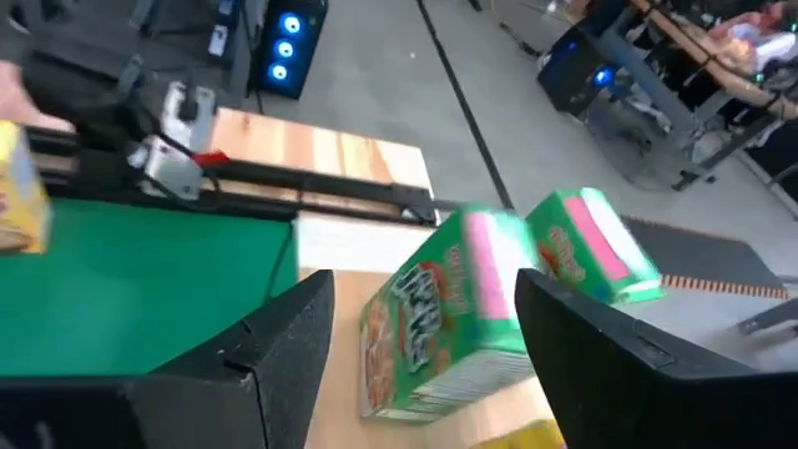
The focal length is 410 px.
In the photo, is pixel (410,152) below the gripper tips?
no

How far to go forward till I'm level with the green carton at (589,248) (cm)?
10.9 cm

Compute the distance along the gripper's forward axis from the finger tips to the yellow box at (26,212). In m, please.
0.212 m

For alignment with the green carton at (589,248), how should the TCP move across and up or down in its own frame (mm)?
right by 95 mm, then down by 37 mm

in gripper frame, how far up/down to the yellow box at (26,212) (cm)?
down by 5.2 cm

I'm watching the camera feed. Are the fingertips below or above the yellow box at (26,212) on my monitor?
below

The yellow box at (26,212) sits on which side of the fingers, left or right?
left

